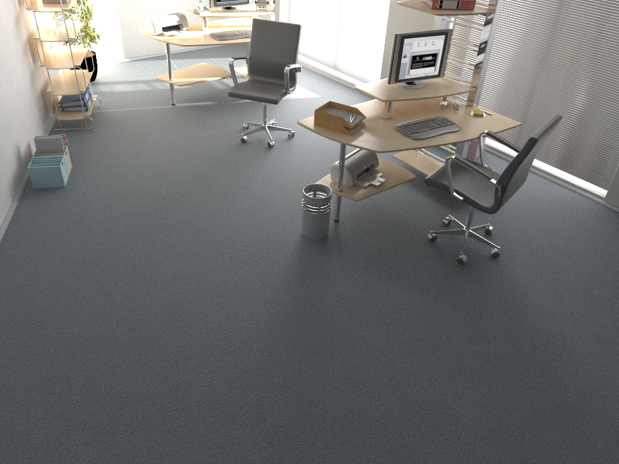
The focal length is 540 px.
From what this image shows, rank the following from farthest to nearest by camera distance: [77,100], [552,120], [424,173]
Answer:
[77,100], [424,173], [552,120]

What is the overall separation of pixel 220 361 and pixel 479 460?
1.43 m

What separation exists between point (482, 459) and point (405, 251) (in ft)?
5.45

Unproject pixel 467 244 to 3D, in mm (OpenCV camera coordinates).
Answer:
(1190, 98, 4034)

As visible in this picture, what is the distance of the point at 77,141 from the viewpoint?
513cm

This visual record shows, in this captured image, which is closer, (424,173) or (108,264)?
(108,264)

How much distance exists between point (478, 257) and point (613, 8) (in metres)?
2.24

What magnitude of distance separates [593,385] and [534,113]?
281 cm

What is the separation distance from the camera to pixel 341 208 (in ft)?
14.4

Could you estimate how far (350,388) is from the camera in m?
2.89

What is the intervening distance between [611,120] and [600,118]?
91 millimetres

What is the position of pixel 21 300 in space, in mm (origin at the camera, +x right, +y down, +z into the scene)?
(-1783, 425, 3318)

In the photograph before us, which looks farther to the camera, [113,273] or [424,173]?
[424,173]

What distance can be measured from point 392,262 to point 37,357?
7.58 ft

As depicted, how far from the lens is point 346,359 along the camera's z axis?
305 cm

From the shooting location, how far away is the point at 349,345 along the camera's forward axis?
315 centimetres

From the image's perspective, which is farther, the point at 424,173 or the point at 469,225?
the point at 424,173

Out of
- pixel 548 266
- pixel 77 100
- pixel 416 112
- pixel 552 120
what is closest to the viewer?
pixel 552 120

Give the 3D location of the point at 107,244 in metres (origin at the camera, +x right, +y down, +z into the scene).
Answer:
(-1.44, 0.09, 3.83)

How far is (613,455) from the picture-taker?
8.64ft

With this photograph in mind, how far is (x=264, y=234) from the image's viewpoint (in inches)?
158

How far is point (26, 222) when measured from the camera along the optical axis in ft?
13.1

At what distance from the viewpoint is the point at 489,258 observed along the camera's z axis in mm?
3906
